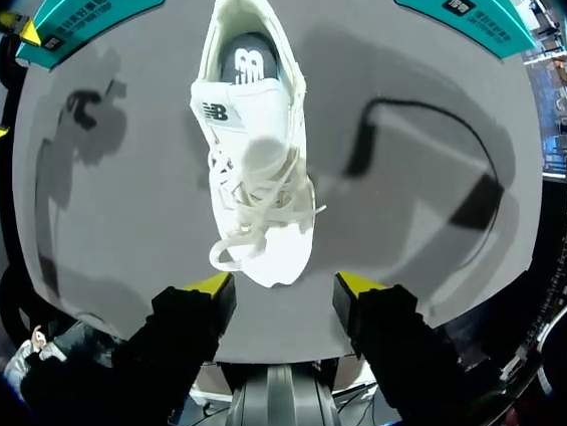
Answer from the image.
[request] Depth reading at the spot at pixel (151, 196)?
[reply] about 241mm
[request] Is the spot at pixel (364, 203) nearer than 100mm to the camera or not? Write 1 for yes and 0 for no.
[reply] 0
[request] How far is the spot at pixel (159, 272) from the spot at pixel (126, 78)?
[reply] about 294mm
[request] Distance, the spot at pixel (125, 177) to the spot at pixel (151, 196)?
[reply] about 53mm
